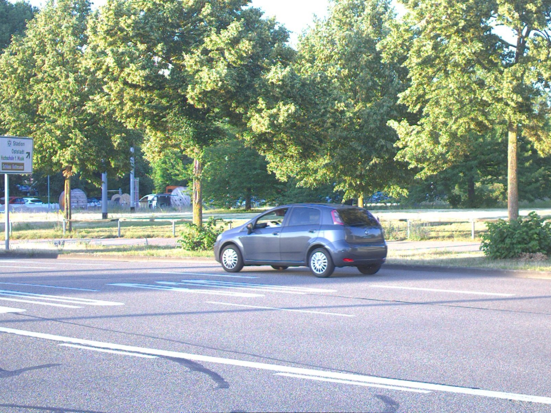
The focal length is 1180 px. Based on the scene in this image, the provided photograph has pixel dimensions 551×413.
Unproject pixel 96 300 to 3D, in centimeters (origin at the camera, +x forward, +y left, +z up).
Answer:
(1765, 267, -140)

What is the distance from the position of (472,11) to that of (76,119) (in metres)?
22.6

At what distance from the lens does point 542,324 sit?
14.7 meters

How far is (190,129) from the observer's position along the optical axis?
33.6 m

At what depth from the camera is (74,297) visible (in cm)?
1832

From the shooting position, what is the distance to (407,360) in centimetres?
1120

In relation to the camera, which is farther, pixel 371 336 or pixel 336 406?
pixel 371 336

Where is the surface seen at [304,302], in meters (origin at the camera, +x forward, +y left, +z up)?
(17.76, -0.44, -1.43)

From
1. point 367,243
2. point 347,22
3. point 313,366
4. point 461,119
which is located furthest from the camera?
point 347,22

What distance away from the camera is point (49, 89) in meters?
44.8

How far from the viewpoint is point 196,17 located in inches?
1317

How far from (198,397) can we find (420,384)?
1921mm

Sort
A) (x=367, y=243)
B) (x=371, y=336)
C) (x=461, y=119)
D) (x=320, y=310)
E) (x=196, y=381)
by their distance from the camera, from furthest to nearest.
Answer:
1. (x=461, y=119)
2. (x=367, y=243)
3. (x=320, y=310)
4. (x=371, y=336)
5. (x=196, y=381)

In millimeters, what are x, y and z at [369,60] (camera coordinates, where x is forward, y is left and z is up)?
(38497, -3064, 4757)

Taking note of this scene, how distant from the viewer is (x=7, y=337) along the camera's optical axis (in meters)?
12.8

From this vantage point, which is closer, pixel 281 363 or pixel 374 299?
pixel 281 363

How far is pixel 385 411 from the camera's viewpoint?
8517 mm

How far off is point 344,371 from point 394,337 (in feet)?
9.14

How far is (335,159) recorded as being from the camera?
34319mm

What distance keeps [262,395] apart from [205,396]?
1.45 feet

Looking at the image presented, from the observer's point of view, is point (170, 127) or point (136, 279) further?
point (170, 127)

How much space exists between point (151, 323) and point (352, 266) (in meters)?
8.94

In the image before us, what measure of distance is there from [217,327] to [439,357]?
3.51 m
